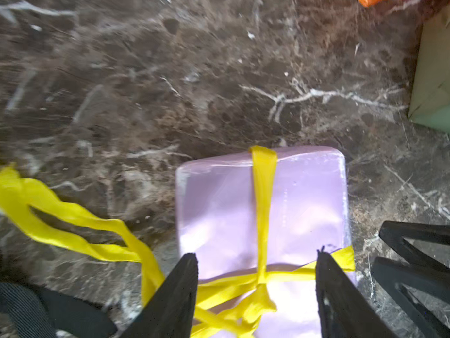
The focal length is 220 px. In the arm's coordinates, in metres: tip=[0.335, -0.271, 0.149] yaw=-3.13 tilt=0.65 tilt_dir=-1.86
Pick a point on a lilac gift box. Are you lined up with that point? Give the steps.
Lilac gift box: at (215, 204)
Going straight down, the gripper lands at: (237, 232)
Gap right in the picture ≈ -0.015 m
Gap up in the picture ≈ 0.018 m
Picture right, in the arm's axes = (cos(yaw), sin(yaw)) = (cos(-3.13), sin(-3.13)) = (-1.000, -0.012)
Picture up, in the arm's axes = (-sin(yaw), cos(yaw)) = (0.012, -1.000)
Move = gap right × picture right + gap up × picture up = -0.015 × (-1.000, -0.012) + 0.018 × (0.012, -1.000) = (0.015, -0.018) m
Goal = tip + move = (0.335, -0.271) + (0.015, -0.018) = (0.350, -0.289) m
Distance to move = √(0.015² + (-0.018)²) = 0.023 m
Lined up (within 0.02 m)? 0.023 ≥ 0.02, so no
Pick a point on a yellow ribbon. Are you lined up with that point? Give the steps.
Yellow ribbon: at (17, 194)
Going straight down, the gripper lands at: (237, 232)
Gap right in the picture ≈ -0.181 m
Gap up in the picture ≈ 0.023 m
Picture right, in the arm's axes = (cos(yaw), sin(yaw)) = (cos(-3.13), sin(-3.13)) = (-1.000, -0.012)
Picture up, in the arm's axes = (-sin(yaw), cos(yaw)) = (0.012, -1.000)
Move = gap right × picture right + gap up × picture up = -0.181 × (-1.000, -0.012) + 0.023 × (0.012, -1.000) = (0.181, -0.021) m
Goal = tip + move = (0.335, -0.271) + (0.181, -0.021) = (0.516, -0.292) m
Distance to move = √(0.181² + (-0.021)²) = 0.182 m
Lined up (within 0.02 m)? 0.182 ≥ 0.02, so no
